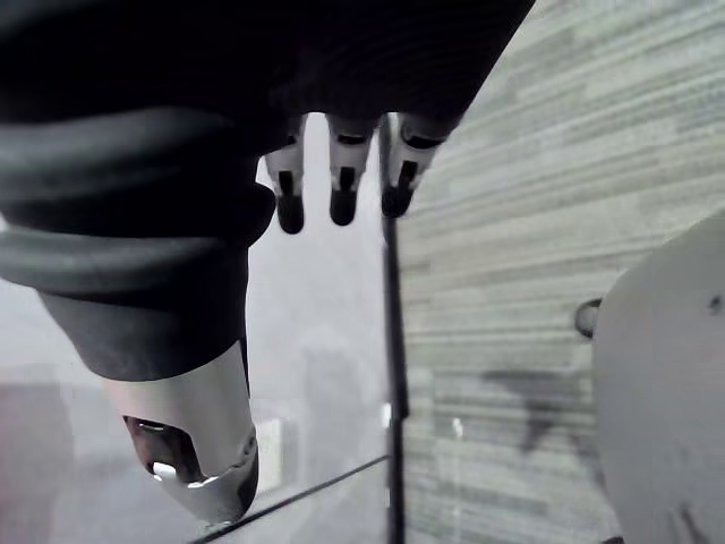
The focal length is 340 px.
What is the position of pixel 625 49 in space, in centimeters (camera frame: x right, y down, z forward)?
(42.0, -36.2, 52.1)

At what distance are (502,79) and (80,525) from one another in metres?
0.85

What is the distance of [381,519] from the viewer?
0.60 m

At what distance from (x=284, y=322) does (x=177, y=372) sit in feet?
1.35

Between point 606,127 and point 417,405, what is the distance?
557mm

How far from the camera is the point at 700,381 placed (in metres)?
0.12

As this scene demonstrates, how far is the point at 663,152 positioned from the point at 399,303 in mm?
468

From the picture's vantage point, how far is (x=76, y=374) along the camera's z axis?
28.9 cm

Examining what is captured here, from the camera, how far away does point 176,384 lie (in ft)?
0.22

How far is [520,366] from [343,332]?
11.48 inches

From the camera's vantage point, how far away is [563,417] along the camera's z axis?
1.670ft

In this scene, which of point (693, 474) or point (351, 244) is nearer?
point (693, 474)

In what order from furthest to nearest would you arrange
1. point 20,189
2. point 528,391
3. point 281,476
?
1. point 528,391
2. point 281,476
3. point 20,189

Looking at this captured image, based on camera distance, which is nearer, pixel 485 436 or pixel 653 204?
pixel 653 204

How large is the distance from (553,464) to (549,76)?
2.069 ft

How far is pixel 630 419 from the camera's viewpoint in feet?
0.47

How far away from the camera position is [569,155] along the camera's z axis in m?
0.55

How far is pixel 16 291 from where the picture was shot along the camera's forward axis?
26.4 cm

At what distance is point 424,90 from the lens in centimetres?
6.6

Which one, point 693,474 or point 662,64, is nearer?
point 693,474

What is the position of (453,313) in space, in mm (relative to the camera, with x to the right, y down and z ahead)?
(185, 55, 633)

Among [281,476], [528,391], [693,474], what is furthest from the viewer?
[528,391]

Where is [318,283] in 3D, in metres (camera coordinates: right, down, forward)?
(-0.055, 0.001, 0.534)
